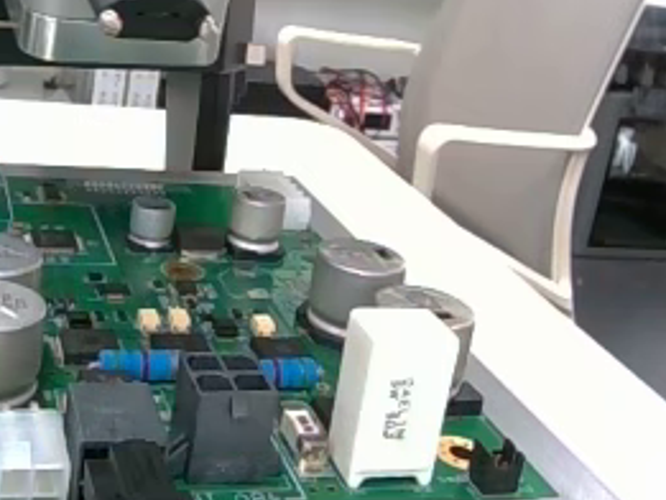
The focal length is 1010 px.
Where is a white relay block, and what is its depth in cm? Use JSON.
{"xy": [394, 383], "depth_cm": 16.0}
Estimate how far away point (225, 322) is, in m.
0.209
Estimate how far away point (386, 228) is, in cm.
69.9
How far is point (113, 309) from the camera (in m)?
0.212
